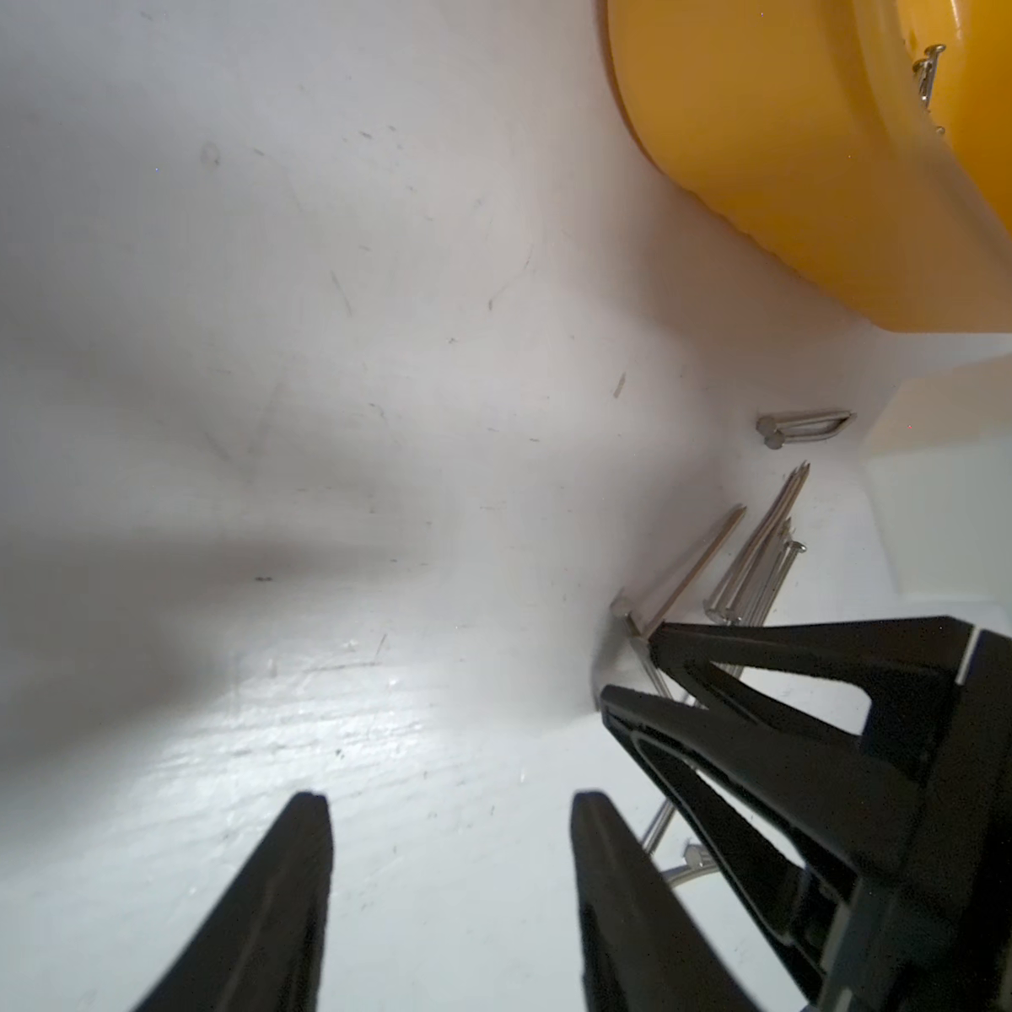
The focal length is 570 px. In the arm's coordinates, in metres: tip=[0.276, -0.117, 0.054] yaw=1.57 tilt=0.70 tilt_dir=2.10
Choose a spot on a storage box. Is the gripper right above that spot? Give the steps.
Storage box: at (793, 174)
Spot straight below the gripper: (348, 709)
Error right in the image ≈ 0.101 m
Error up in the image ≈ 0.116 m
Image right, in the arm's axes = (cos(yaw), sin(yaw)) = (cos(1.57), sin(1.57)) = (0.001, 1.000)
Image up, in the arm's axes = (-sin(yaw), cos(yaw)) = (-1.000, 0.001)
Move = error right · image right + error up · image up = 0.101 · (0.001, 1.000) + 0.116 · (-1.000, 0.001) = (-0.116, 0.101) m
New position = tip + move = (0.276, -0.117) + (-0.116, 0.101) = (0.160, -0.016) m
Distance to move = √((-0.116)² + 0.101²) = 0.154 m
Lined up (within 0.02 m)? 0.154 ≥ 0.02, so no
